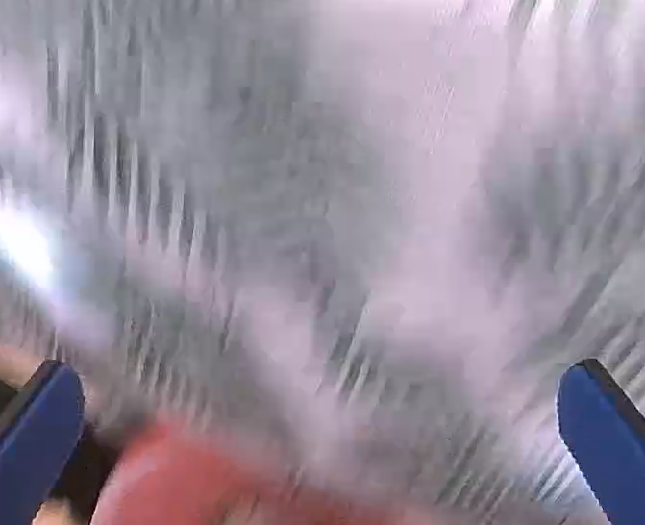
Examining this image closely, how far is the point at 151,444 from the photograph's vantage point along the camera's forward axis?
525 millimetres

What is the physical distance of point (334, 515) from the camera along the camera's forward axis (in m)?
0.674

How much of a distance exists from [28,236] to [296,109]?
23.6 cm

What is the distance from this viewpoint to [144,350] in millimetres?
391

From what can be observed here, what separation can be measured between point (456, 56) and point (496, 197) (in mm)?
46

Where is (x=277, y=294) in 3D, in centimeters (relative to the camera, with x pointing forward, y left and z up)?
(25.8, 2.0, -1.4)

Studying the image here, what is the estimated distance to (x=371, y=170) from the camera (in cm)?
18.0

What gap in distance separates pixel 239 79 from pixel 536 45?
3.51 inches

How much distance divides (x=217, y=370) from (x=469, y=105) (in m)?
0.258

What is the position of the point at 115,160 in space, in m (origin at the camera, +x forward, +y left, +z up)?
(0.231, 0.085, 0.041)

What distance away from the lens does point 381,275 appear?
21.6 cm

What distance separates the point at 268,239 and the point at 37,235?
0.173 meters

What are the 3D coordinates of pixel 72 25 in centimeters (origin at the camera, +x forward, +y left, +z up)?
(18.0, 8.7, 8.0)

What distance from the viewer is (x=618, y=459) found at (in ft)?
0.292

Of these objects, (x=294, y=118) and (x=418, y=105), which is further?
(x=294, y=118)

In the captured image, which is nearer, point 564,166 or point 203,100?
point 564,166

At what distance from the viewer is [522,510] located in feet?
1.170

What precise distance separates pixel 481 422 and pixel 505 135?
17.0 centimetres

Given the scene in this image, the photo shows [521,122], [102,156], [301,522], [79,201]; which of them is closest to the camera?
[521,122]

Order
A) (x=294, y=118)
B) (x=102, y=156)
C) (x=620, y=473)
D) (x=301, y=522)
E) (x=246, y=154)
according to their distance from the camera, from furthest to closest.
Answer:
(x=301, y=522)
(x=102, y=156)
(x=246, y=154)
(x=294, y=118)
(x=620, y=473)

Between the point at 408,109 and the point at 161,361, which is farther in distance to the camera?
the point at 161,361

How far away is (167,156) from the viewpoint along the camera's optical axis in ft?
0.708

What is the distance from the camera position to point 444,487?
372 mm
